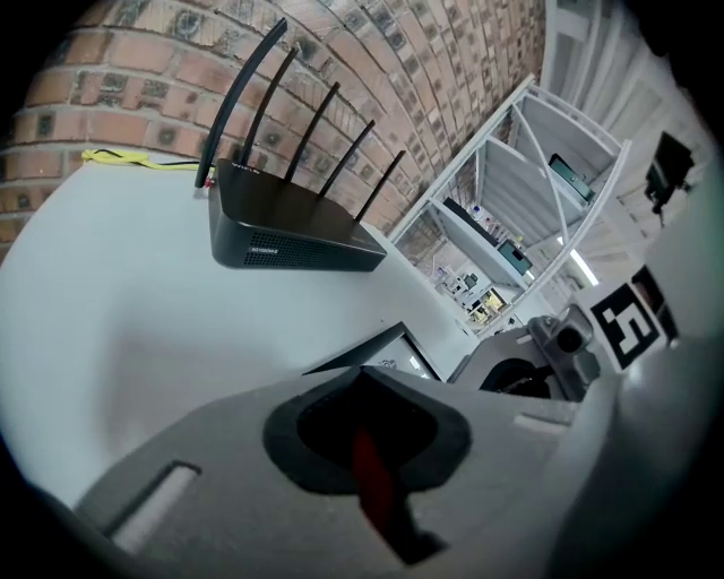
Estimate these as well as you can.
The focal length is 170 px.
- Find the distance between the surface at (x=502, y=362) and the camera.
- 9.6 centimeters
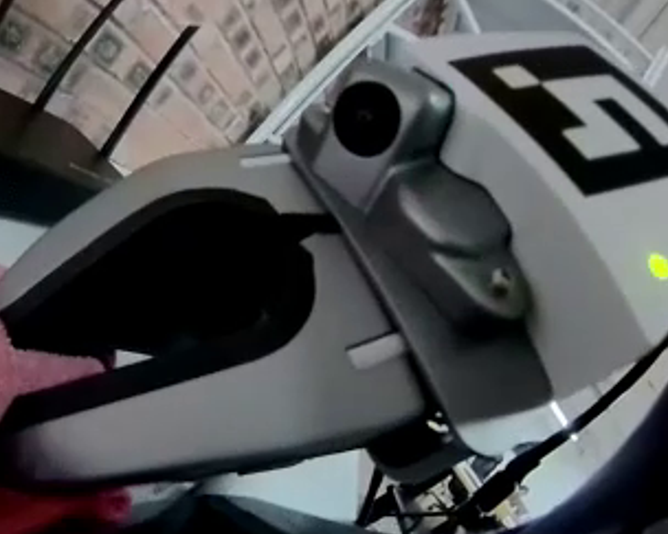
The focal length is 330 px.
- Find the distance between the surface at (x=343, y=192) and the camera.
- 11.4 centimeters
